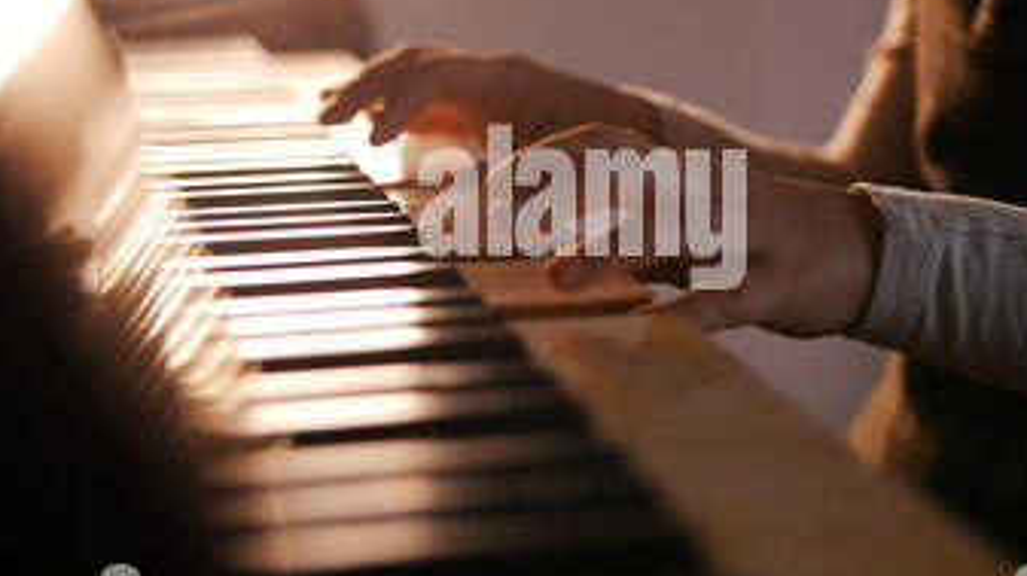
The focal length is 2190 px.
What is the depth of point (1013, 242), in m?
0.604
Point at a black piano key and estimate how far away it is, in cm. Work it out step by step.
Position in the image: (458, 547)
Endpoints: (233, 559), (678, 540)
Apparent size = √((678 − 233)² + (559 − 540)²) = 445 px
Real size ≈ 9.0 cm
Distance from the camera = focal length × real size ÷ apparent size = 2190 × 9.0 ÷ 445 = 44.3 cm
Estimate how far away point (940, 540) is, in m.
0.444
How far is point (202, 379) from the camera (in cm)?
51.1
